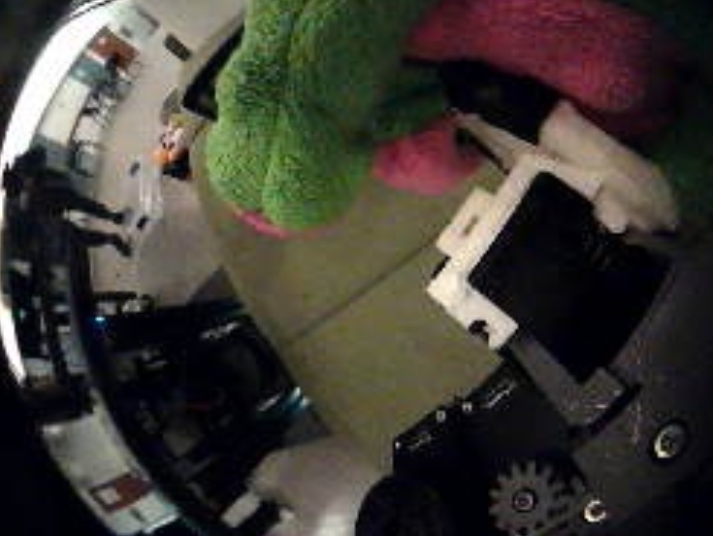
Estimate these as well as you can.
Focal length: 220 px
Q1. From where this photo was taken, how far away is pixel (283, 240), in inches? Tell me briefly.
A1. Approximately 14.5 inches.

Q2. Which has the lower depth value, pixel (426, 333) or pixel (245, 394)? Answer in a sentence.
A2. Pixel (426, 333) is in front.

Q3. What's the distance to pixel (277, 400) from the camera position, in inches? Tell me briefly.
A3. Looks like 16.5 inches.

Q4. What's farther from the viewpoint: pixel (321, 359) or pixel (202, 266)? Answer in a sentence.
A4. The farther one is pixel (202, 266).

